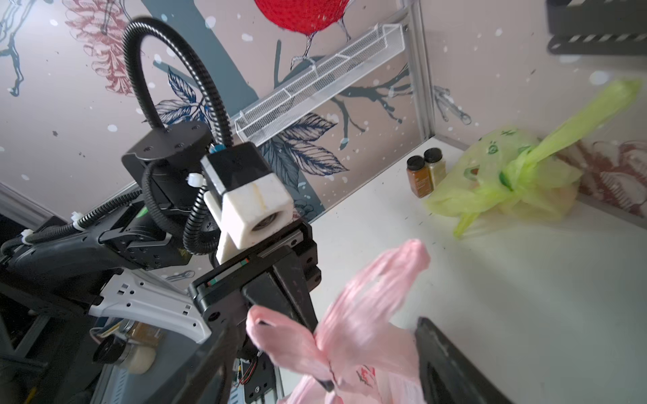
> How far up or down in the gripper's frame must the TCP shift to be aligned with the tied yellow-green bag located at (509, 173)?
3.9 centimeters down
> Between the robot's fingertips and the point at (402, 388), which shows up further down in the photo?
The point at (402, 388)
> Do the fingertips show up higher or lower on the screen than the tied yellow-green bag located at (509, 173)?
Lower
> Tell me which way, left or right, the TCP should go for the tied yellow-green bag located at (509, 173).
Right
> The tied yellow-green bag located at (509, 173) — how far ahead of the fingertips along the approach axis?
Roughly 28.4 centimeters
